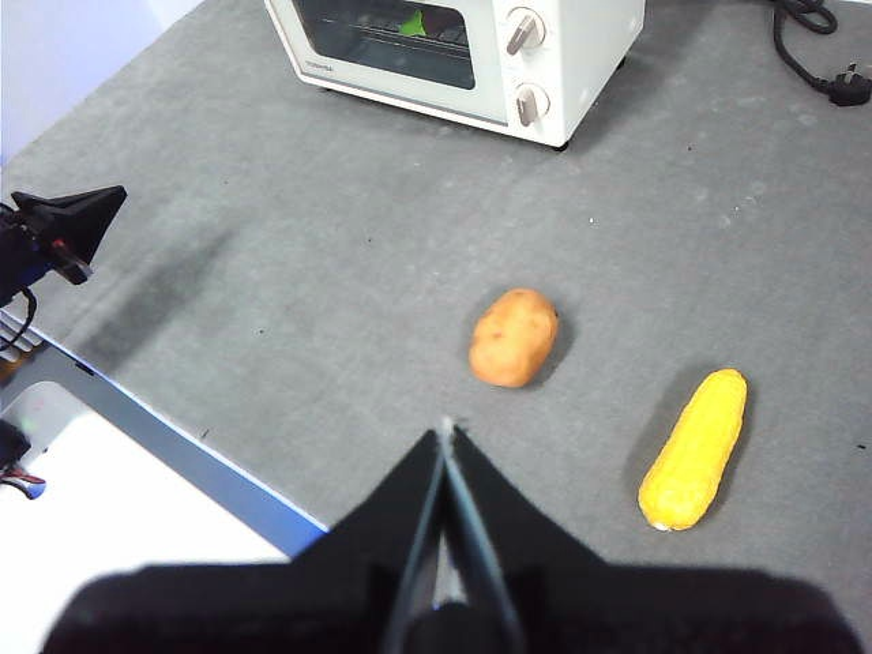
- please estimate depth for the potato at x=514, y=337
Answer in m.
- About 0.48m from the camera.
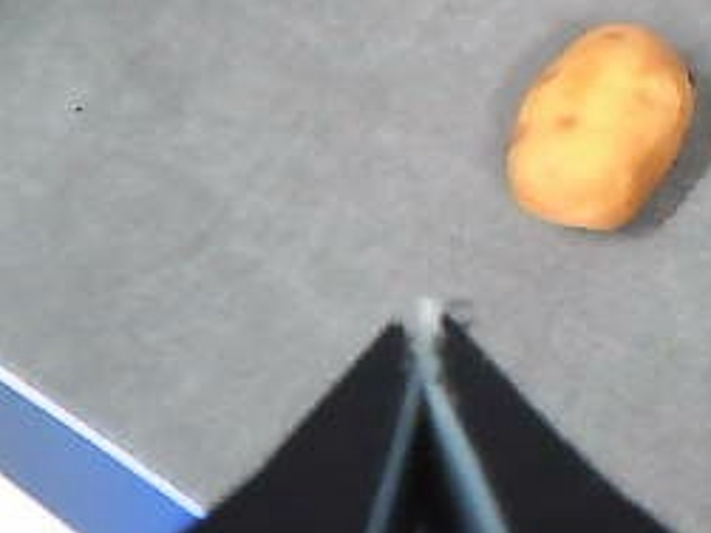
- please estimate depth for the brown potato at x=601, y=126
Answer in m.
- About 0.48m from the camera.
